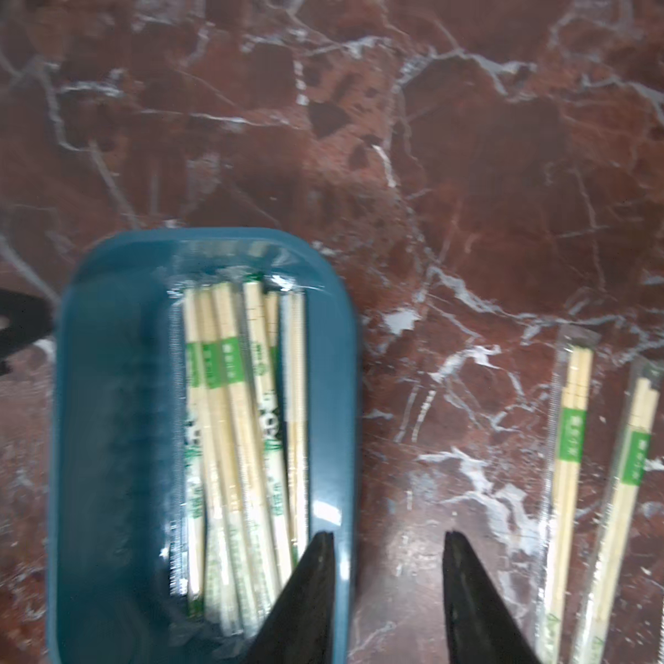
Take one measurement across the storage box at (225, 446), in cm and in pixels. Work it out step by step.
Physical size ≈ 16.6 cm
Endpoints: (53, 444), (357, 449)
Apparent size = √((357 - 53)² + (449 - 444)²) = 304 px
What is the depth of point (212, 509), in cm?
24.0
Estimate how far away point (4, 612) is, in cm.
28.8
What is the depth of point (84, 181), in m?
0.28
